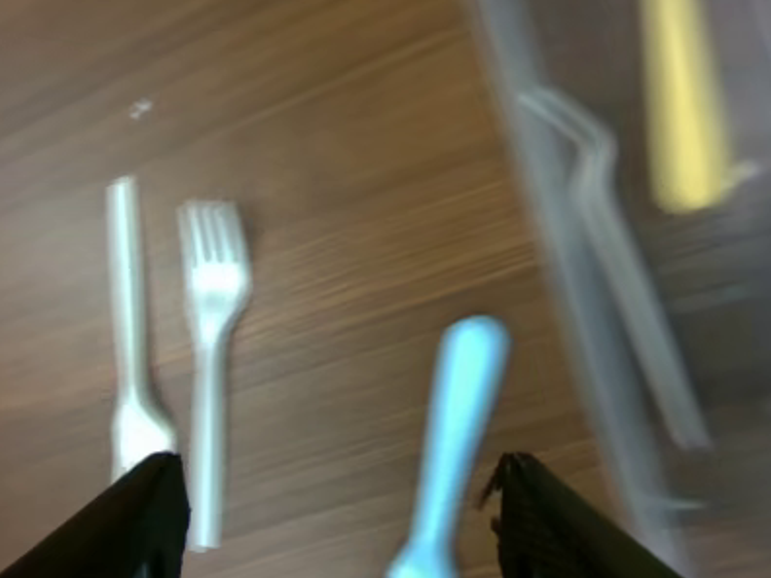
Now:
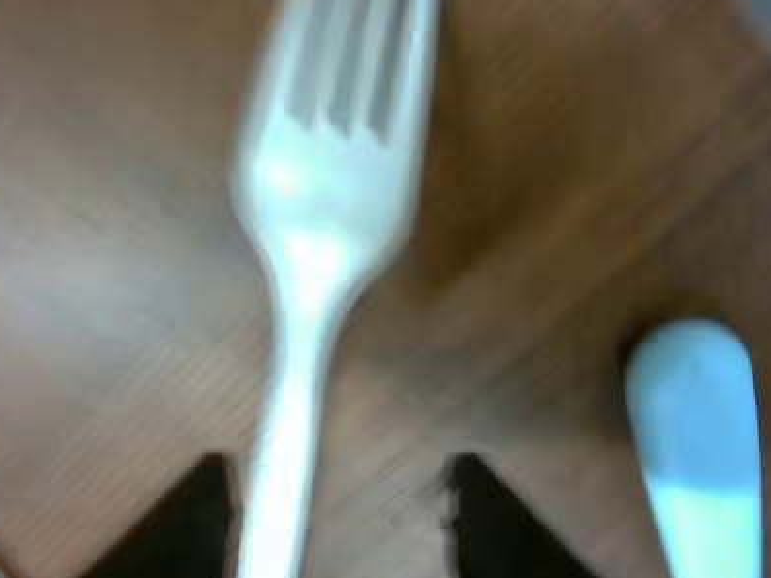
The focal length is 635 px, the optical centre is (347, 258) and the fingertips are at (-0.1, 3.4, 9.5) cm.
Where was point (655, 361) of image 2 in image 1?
[455, 327]
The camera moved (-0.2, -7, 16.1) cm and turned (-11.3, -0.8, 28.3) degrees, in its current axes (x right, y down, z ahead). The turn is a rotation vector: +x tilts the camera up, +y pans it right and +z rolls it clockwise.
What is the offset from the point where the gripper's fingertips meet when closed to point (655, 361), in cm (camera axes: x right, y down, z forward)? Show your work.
Same point in image 1: (455, 327)
Lens distortion: small
Without the rotation = (455, 327) rotated by (11.3, 0.8, -28.3) degrees = (454, 144)
Shift in y = 144 - 361 = -217 px
Pixels from centre = 144 - 258 = -114 px
Depth = (focal length * move down - pixels from centre * move ahead) / shift = (635 * (-7) - (-114) * 16.1) / (-217) = (-4445 - (-1835.4)) / (-217) = -2609.6 / (-217) = 12.0 cm
Right of the camera = (x - centre x) * depth / focal length = (655 - 347) * 12.0 / 635 = 5.8 cm
Down from the camera = (y - centre y) * depth / focal length = (361 - 258) * 12.0 / 635 = 1.9 cm
From the fingertips = (right, down, depth) - fingertips = (5.8, 1.9, 12.0) - (-0.1, 3.4, 9.5) = (5.9, -1.5, 2.5) cm
Between the fingers? no
